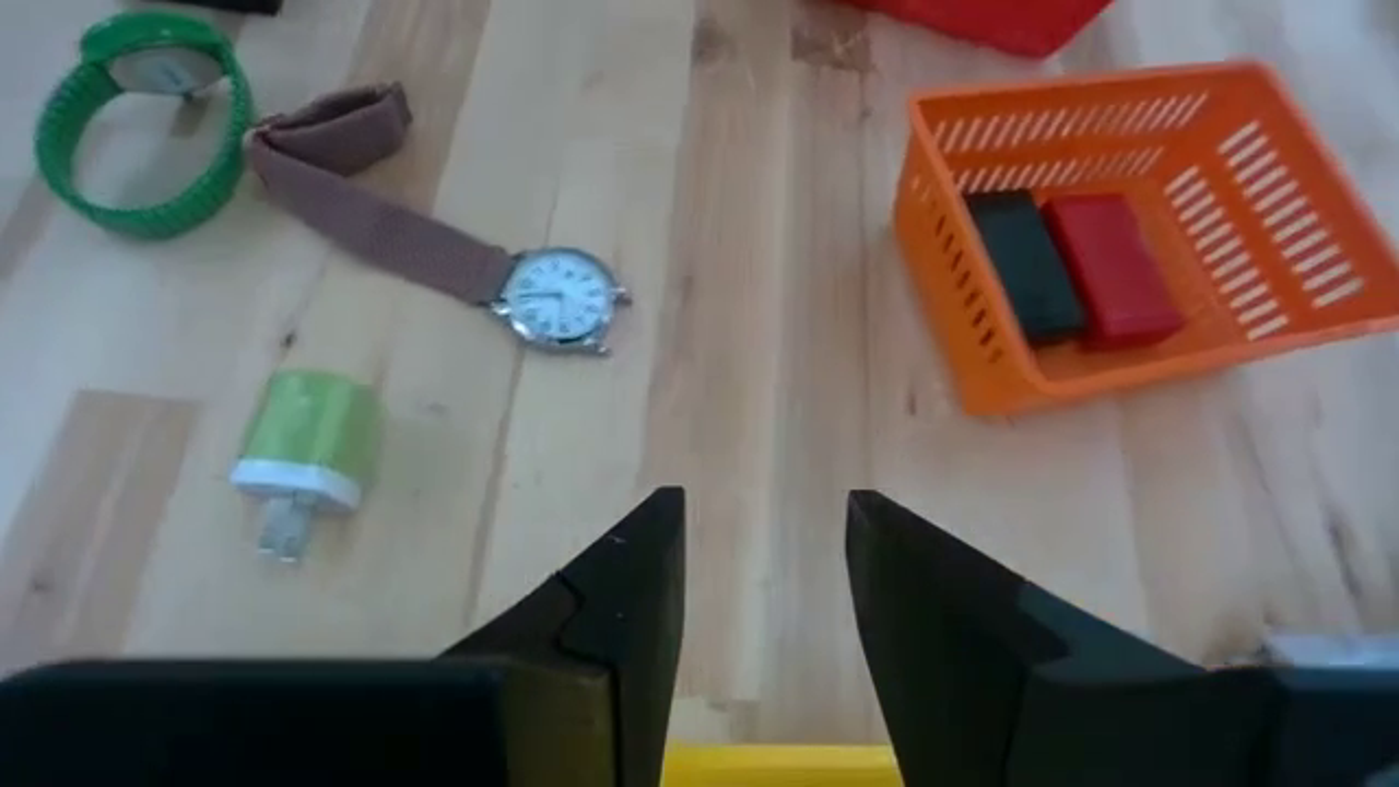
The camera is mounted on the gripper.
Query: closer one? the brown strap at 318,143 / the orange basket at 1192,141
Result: The brown strap
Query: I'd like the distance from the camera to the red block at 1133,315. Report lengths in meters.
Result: 0.260 meters
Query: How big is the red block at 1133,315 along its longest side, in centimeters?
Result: 6.3 centimeters
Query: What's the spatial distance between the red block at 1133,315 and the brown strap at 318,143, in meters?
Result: 0.297 meters
